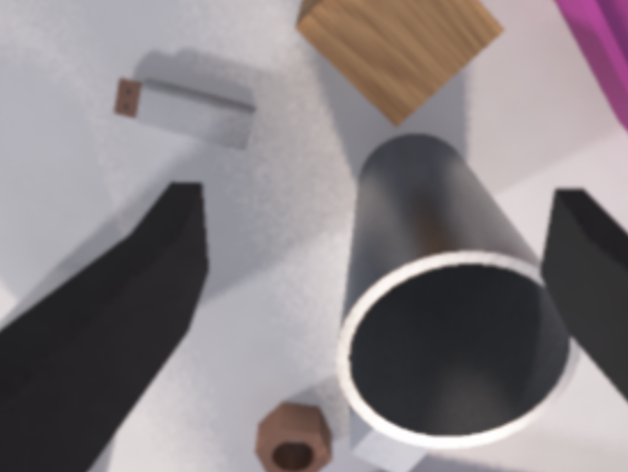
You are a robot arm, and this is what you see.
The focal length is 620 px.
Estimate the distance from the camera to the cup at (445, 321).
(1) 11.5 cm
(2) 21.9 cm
2
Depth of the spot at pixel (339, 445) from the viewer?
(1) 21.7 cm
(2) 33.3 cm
2
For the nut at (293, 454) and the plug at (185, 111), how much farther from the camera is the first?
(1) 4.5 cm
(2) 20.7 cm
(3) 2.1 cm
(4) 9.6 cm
4
